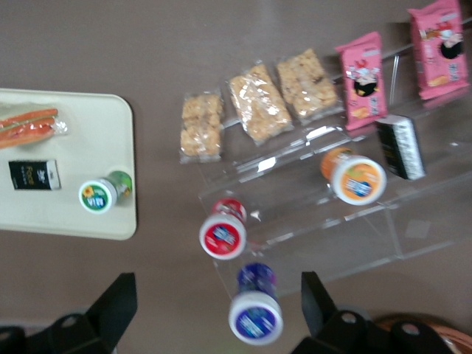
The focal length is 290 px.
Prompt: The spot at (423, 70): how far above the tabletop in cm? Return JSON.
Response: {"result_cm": 5.7}

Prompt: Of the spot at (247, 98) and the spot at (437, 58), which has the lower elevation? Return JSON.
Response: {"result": "spot at (247, 98)"}

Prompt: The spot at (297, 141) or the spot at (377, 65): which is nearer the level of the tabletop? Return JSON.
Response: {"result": "spot at (297, 141)"}

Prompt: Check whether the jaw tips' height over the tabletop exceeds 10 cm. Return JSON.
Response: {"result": true}

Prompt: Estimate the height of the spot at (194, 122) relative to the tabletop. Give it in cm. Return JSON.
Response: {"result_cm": 4.1}

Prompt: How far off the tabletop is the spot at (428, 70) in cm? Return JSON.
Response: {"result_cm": 6.5}

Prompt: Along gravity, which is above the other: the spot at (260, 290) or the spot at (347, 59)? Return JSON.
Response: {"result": "spot at (260, 290)"}

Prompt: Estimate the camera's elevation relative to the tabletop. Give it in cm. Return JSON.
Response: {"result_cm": 48.3}

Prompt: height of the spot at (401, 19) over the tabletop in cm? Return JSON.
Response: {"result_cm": 0.0}

